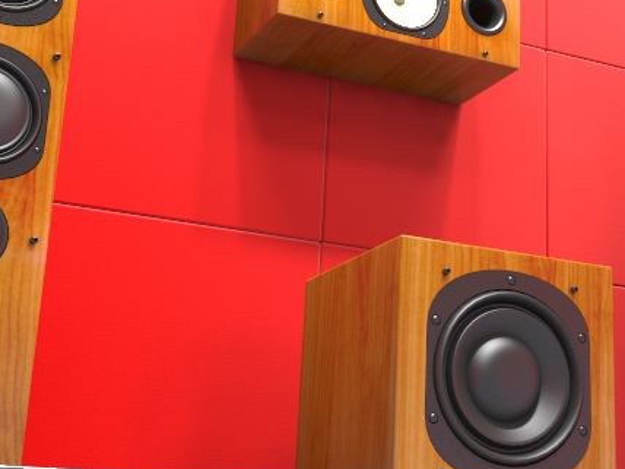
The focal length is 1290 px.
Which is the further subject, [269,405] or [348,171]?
[348,171]

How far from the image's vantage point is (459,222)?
101 inches

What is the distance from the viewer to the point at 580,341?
189 centimetres

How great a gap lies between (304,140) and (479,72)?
360mm

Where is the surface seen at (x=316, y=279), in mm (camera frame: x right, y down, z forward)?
(7, 71, 2079)

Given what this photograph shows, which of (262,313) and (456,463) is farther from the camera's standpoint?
(262,313)

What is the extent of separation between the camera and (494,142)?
8.68ft

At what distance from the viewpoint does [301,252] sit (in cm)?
242

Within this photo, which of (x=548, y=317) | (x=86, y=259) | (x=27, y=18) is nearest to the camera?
(x=27, y=18)

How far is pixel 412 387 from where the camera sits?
176 cm

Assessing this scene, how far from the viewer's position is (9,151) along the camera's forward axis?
1.70 m

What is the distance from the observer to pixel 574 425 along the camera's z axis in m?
1.86

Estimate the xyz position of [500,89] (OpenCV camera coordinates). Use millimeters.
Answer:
(392, -302, 2680)

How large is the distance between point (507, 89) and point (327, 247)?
56 centimetres

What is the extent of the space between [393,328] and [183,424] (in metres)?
0.61

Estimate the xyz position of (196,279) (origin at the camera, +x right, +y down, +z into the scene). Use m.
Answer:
(-0.20, 0.08, 2.33)

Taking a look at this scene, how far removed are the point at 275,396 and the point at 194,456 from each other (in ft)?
0.58

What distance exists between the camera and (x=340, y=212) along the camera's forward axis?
247 cm

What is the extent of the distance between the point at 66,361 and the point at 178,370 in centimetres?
19

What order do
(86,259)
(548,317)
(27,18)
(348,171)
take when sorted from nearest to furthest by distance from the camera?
(27,18)
(548,317)
(86,259)
(348,171)

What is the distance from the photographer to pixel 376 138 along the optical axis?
2537mm

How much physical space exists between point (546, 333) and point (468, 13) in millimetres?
775
